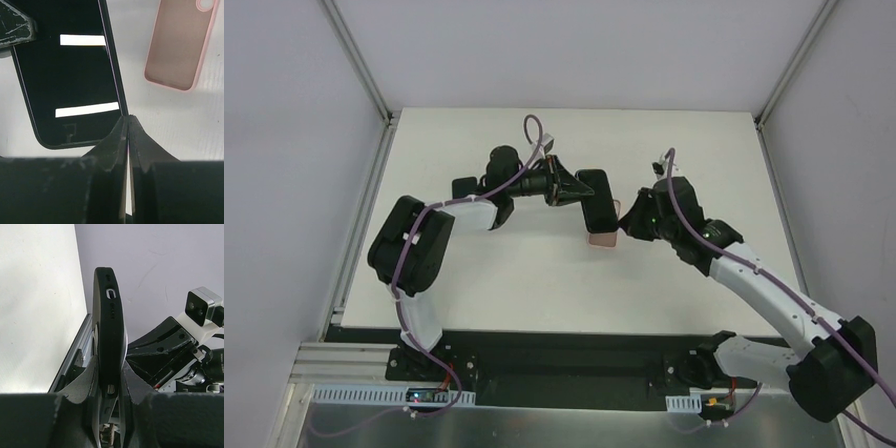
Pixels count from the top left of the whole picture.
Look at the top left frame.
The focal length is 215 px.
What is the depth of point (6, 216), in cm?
2.9
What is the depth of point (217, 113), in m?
0.270
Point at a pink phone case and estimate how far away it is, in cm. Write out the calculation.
Pixel: (180, 31)
Endpoints: (155, 21), (210, 34)
Span in the image = √((210 - 155)² + (34 - 21)²) = 57 px
Physical span ≈ 7.6 cm
Distance from the camera = focal length · physical span / span in the image = 215 · 7.6 / 57 = 28.7 cm
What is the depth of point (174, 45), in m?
0.289
